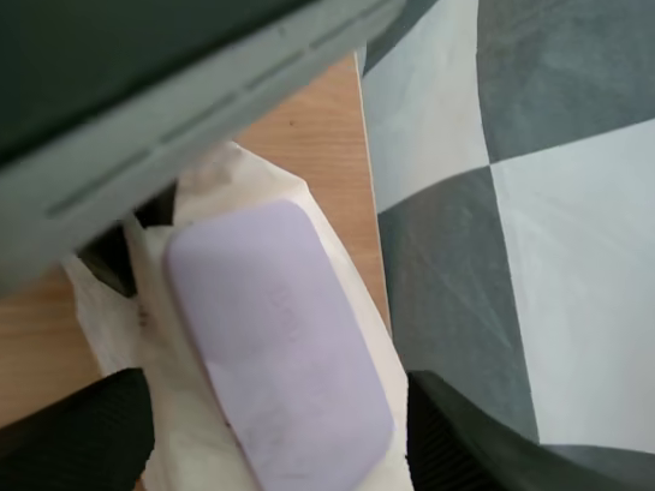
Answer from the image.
### Estimate how far from the lens the point at x=456, y=173 is. Report lengths in centimetres. Tell me briefly.
Estimated at 28.2 centimetres.

### What is the depth value of the lid at x=281, y=367 (centimetres)? Tell me briefly.
16.7 centimetres.

### The point at x=272, y=232 is how far from the camera (centimetres)? Tell me briefly.
17.4 centimetres.

### How far back from the lens is the point at x=370, y=253 (centimetres)? Tell me briefly.
Depth: 30.5 centimetres.

